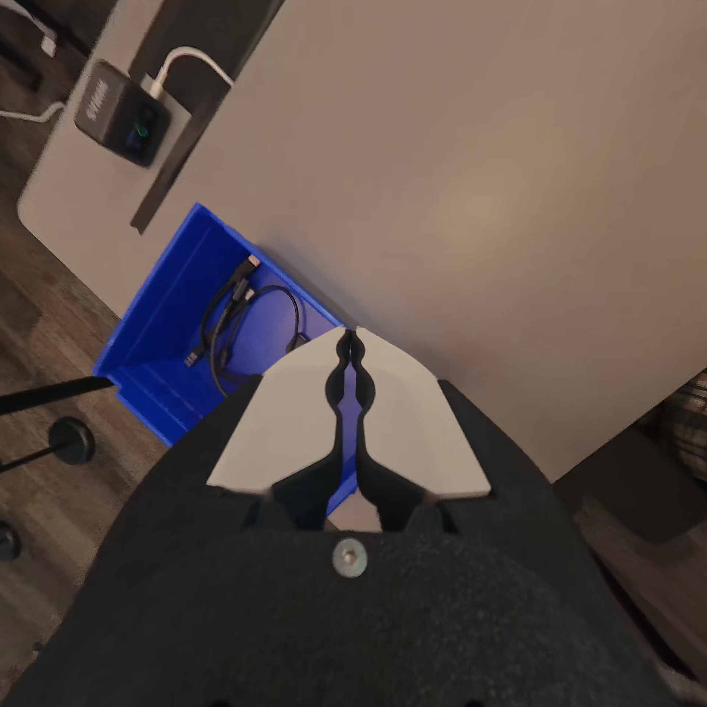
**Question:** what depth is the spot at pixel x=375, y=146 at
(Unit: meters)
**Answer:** 0.323 m

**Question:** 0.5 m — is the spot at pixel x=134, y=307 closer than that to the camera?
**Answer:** yep

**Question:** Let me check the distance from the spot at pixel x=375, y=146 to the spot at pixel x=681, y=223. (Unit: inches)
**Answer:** 12.1 in

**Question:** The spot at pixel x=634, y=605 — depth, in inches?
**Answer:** 25.7 in

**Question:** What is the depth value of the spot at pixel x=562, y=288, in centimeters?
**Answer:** 31.0 cm

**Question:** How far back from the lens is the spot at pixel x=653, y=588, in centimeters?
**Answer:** 105.7 cm

